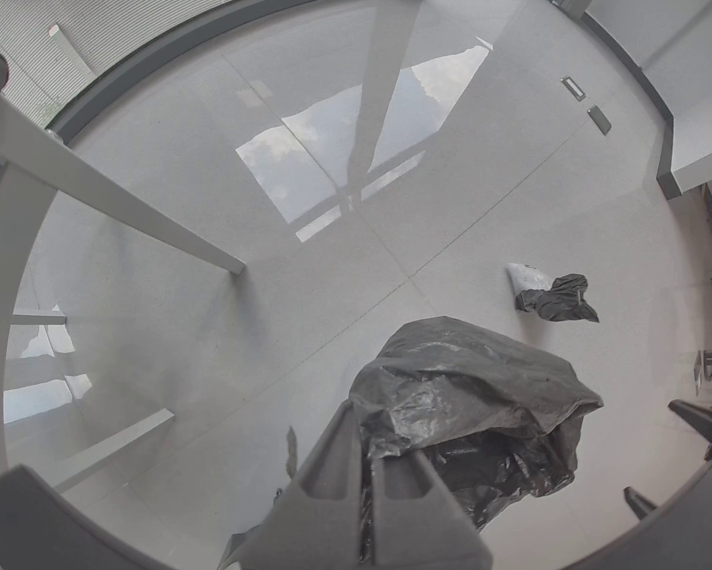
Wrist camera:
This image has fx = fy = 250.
If I'm looking through this camera, how far away is the surface at (325, 45)? (Unit: millimetres) about 505 mm
Any idea how far the surface at (343, 381) is from the surface at (504, 321)? (Unit: millimetres) about 347 mm
depth from camera for the surface at (504, 321)
(Unit: millimetres) about 477 mm
Distance, the surface at (171, 434) to the surface at (172, 226)? (Unit: millimetres) about 436 mm
How much depth separates the surface at (343, 381) from the surface at (400, 62)? (Unit: millimetres) about 86 mm
Checking: how far is the surface at (172, 226) from my camera right now? (Unit: millimetres) about 214 mm
What depth does the camera see the surface at (171, 434) at? (Unit: millimetres) about 387 mm
Say the depth of the surface at (267, 152). (Unit: millimetres) about 461 mm
